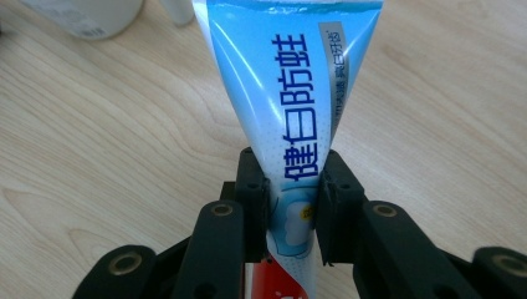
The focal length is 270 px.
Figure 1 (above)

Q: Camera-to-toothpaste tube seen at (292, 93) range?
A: 2.9 inches, roughly.
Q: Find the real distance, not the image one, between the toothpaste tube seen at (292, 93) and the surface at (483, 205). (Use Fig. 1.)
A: I'd say 7.2 inches.
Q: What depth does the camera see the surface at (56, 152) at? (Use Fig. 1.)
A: Maybe 7.4 inches.
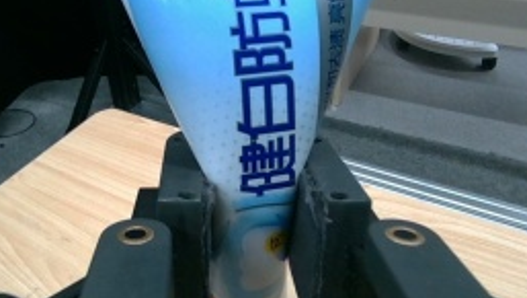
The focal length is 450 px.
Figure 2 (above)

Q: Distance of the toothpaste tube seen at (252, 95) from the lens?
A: Roughly 3.0 inches from the viewpoint.
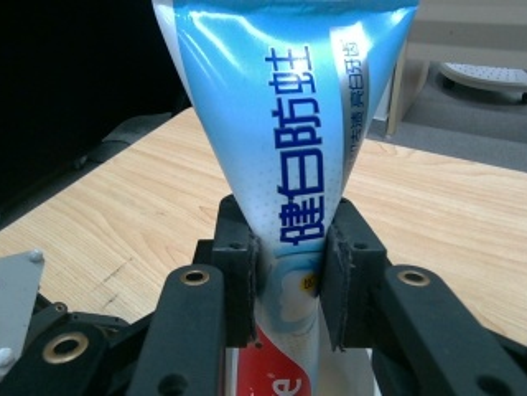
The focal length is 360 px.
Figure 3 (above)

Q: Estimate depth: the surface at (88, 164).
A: It's about 62.3 inches away.
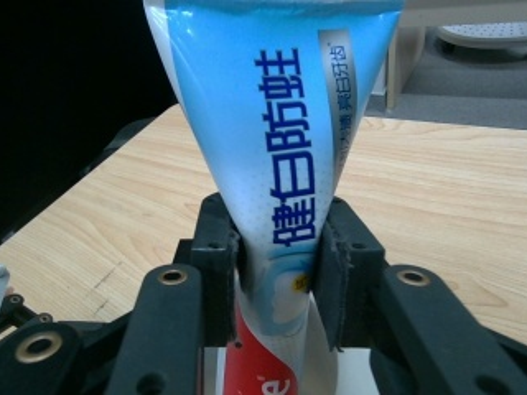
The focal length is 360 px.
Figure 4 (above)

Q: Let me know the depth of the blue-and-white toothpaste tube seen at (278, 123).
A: Roughly 2.9 inches from the viewpoint.
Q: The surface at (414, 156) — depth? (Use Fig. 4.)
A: Roughly 12.9 inches from the viewpoint.
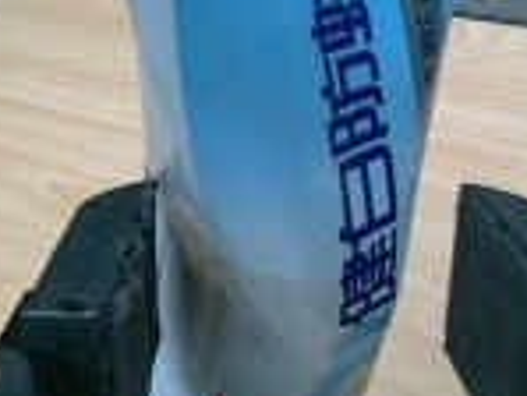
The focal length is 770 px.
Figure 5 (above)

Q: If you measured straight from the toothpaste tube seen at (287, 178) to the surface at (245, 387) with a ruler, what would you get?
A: It's about 1.0 inches.
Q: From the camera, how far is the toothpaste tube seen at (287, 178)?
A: It's about 3.0 inches away.
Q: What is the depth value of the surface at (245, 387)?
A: Somewhere near 3.3 inches.
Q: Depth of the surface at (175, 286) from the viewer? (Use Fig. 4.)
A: Estimated at 2.6 inches.
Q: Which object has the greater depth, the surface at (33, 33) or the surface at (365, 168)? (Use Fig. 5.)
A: The surface at (33, 33) is the more distant one.
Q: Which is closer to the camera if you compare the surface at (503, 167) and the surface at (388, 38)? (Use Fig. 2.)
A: I'd say the surface at (503, 167).
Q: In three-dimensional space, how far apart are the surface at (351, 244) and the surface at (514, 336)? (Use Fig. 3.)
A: Just about 8.5 inches.
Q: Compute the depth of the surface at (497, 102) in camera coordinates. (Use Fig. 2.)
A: About 66.2 inches from the camera.
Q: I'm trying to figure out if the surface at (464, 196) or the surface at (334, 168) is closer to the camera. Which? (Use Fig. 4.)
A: The surface at (334, 168).
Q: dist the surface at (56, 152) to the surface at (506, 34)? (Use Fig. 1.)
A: Estimated: 12.8 inches.
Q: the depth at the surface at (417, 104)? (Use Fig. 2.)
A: About 66.4 inches.
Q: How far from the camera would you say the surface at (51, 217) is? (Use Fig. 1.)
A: Its depth is about 7.3 inches.
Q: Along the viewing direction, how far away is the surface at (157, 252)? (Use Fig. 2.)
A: It's 2.6 inches away.
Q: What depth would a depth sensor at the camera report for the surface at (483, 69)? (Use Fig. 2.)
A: About 73.3 inches from the camera.
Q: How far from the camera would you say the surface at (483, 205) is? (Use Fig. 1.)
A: 7.1 inches or so.
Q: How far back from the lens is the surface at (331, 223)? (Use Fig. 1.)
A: Roughly 3.0 inches from the viewpoint.
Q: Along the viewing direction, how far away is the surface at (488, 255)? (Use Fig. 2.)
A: That's 16.5 inches.
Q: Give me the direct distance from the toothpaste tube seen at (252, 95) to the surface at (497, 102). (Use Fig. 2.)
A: Straight line: 71.2 inches.
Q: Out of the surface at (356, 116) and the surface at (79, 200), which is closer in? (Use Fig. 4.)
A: I'd say the surface at (356, 116).
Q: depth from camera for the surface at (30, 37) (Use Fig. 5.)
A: I'd say 17.7 inches.
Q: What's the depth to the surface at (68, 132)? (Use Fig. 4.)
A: Around 54.2 inches.
